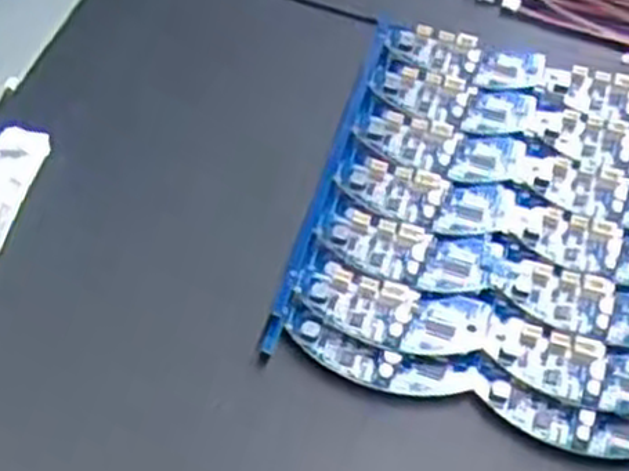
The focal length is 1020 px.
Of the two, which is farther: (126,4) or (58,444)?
(126,4)

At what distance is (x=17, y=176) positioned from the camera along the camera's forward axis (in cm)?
37.2

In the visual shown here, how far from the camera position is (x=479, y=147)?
38.8 cm

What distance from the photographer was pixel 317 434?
12.67 inches

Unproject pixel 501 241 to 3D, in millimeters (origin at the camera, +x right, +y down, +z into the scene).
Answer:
(66, 2, 364)

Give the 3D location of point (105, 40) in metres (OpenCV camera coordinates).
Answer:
(-0.087, -0.081, 0.420)

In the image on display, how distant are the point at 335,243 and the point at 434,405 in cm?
6.6

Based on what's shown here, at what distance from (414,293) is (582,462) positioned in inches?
3.01

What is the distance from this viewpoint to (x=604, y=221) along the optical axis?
14.59 inches

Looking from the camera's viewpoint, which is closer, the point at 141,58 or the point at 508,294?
the point at 508,294

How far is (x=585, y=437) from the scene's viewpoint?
0.325m

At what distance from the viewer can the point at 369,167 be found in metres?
0.377

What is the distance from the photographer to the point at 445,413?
32.9 cm

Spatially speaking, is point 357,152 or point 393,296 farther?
point 357,152

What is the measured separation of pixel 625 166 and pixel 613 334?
78 millimetres

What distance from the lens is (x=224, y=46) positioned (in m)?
0.427

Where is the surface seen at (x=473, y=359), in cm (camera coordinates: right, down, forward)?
(5.2, 4.1, 33.6)

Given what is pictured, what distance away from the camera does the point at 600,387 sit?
1.074 ft

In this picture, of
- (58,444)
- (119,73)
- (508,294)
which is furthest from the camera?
(119,73)

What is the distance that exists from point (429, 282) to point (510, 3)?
0.166 metres

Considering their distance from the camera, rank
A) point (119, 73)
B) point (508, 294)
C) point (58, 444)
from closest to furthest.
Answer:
point (58, 444) < point (508, 294) < point (119, 73)

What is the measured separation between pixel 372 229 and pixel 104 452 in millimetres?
119
